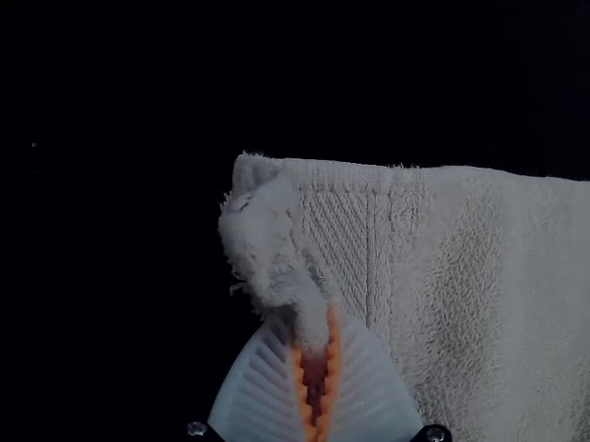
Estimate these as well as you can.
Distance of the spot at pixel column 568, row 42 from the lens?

11.2 in

